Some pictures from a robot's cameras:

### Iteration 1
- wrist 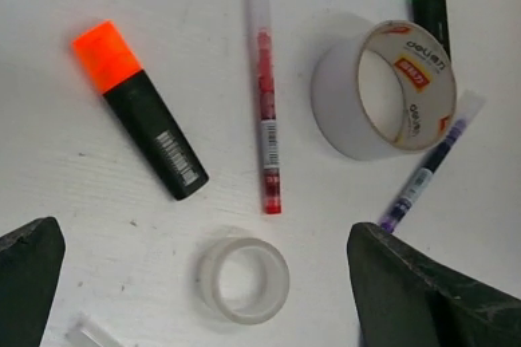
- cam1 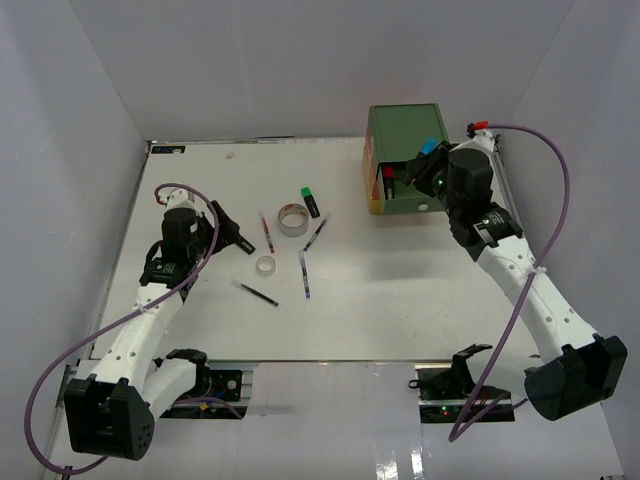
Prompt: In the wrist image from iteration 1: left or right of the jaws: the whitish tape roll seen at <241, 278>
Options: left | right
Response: right


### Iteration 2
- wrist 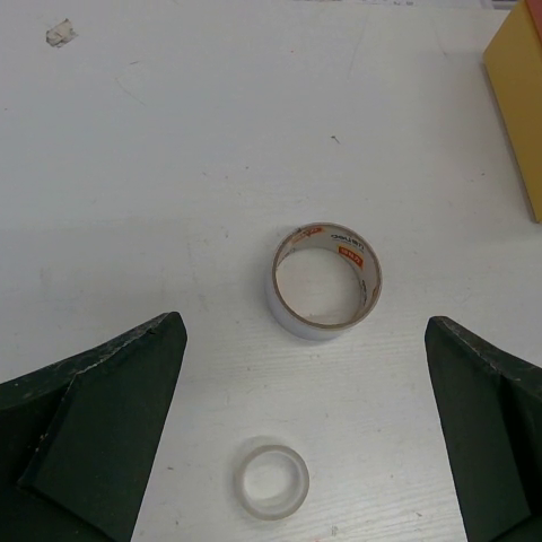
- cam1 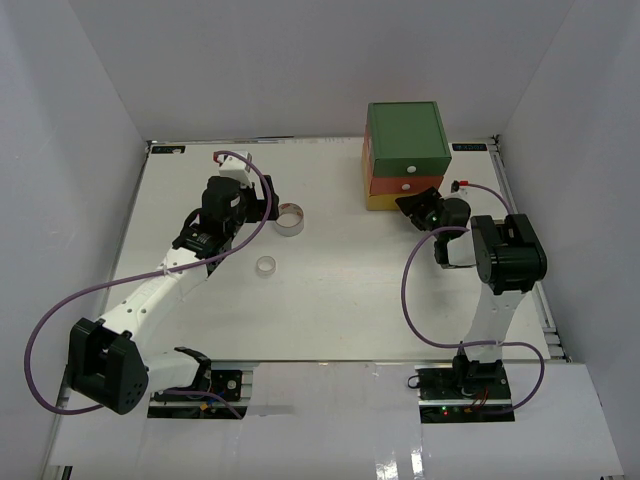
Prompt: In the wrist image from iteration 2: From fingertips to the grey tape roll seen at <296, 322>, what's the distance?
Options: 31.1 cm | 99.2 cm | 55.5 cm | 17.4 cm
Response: 17.4 cm

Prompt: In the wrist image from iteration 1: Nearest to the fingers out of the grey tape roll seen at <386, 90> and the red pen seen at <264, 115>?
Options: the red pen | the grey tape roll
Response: the red pen

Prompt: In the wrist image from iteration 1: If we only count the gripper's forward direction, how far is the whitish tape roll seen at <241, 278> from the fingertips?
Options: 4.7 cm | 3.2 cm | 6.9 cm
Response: 6.9 cm

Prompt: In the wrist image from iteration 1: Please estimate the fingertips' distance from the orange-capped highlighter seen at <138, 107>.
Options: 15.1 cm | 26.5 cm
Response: 15.1 cm

